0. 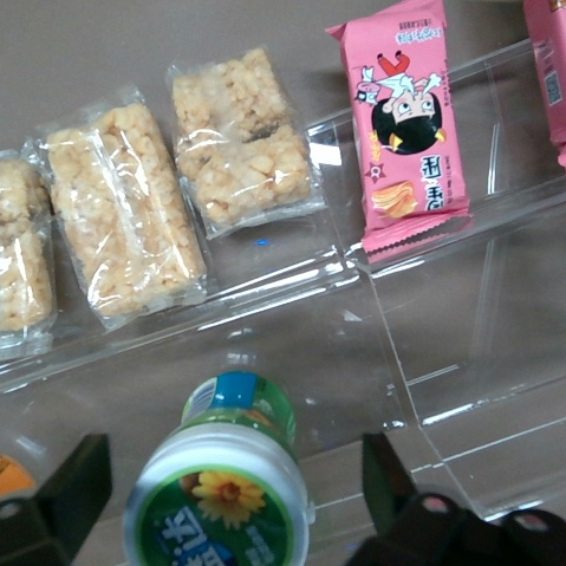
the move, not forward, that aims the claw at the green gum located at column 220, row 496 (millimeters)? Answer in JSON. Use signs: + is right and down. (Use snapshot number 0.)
{"right_mm": -4, "down_mm": 3}
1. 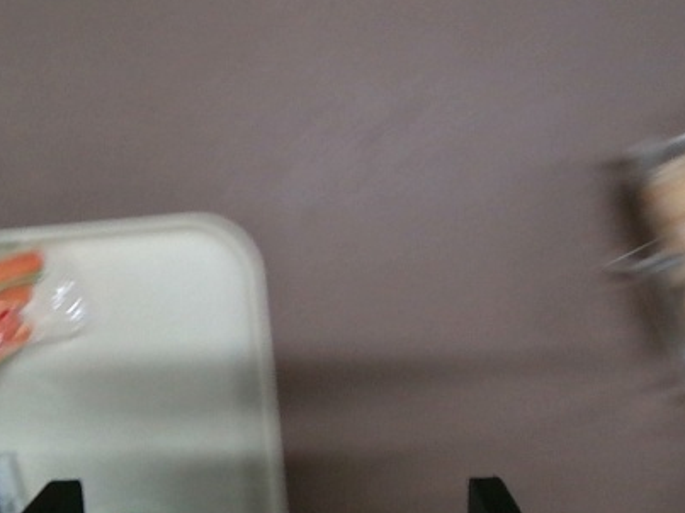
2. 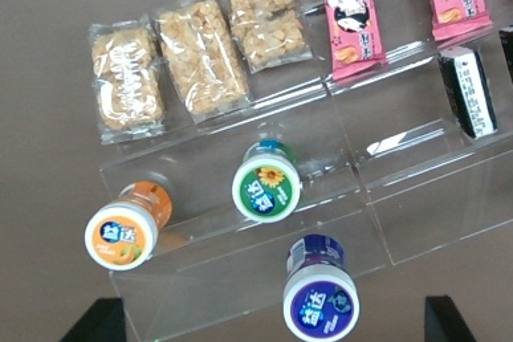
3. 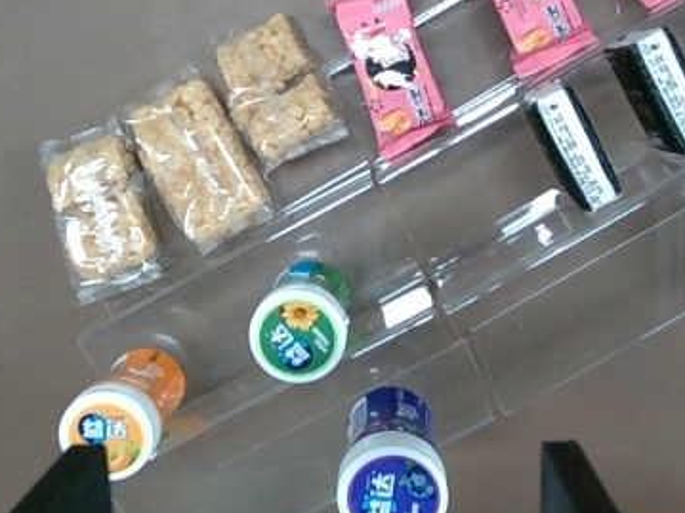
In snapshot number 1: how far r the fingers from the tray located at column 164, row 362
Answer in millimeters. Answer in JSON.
{"value_mm": 201}
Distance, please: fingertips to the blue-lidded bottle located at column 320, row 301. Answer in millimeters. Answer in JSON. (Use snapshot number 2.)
{"value_mm": 221}
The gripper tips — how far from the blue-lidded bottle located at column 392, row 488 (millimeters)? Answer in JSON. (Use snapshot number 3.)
{"value_mm": 222}
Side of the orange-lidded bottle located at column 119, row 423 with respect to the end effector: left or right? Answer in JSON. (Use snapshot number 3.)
{"value": "left"}
